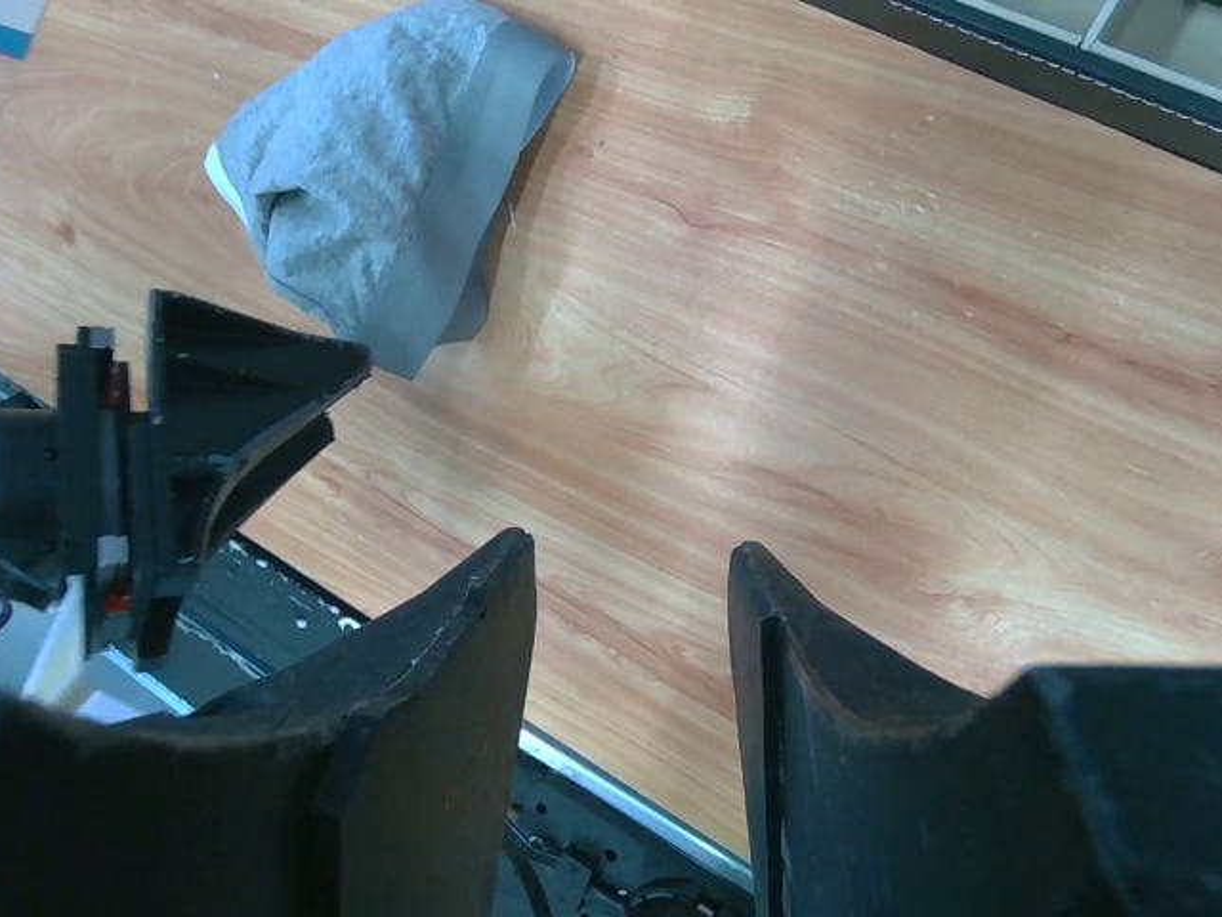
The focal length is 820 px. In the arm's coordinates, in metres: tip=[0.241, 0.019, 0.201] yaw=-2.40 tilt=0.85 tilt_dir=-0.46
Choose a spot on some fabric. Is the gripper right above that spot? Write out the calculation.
Fabric: pixel (363, 157)
Going straight down, the gripper lands at: (834, 453)
Gap right in the picture ≈ -0.206 m
Gap up in the picture ≈ 0.129 m
Picture right, in the arm's axes = (cos(yaw), sin(yaw)) = (cos(-2.40), sin(-2.40)) = (-0.737, -0.675)
Picture up, in the arm's axes = (-sin(yaw), cos(yaw)) = (0.675, -0.737)
Move = gap right × picture right + gap up × picture up = -0.206 × (-0.737, -0.675) + 0.129 × (0.675, -0.737) = (0.239, 0.044) m
New position = tip + move = (0.241, 0.019) + (0.239, 0.044) = (0.480, 0.063) m
Distance to move = √(0.239² + 0.044²) = 0.243 m
Lined up (within 0.02 m)? 0.243 ≥ 0.02, so no
